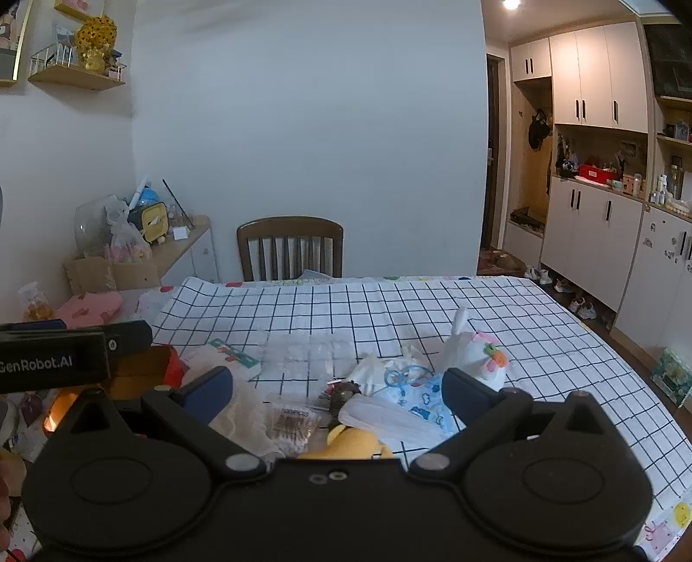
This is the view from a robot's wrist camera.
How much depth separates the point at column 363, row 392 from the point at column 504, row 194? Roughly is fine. 93 in
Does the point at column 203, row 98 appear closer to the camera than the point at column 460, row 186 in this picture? Yes
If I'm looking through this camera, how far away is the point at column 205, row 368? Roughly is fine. 17 in
